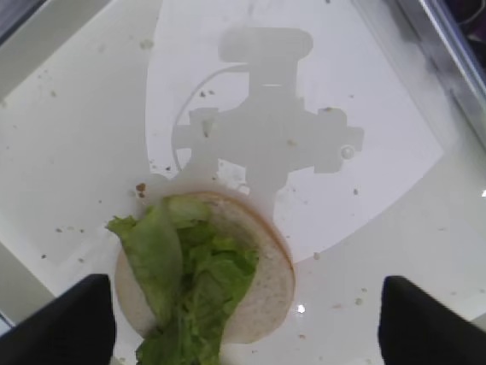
What distance is the lettuce at (x=213, y=275) from the camera at?
~18.8 centimeters
In this picture, the lettuce at (x=213, y=275) is left of the gripper or right?
Left
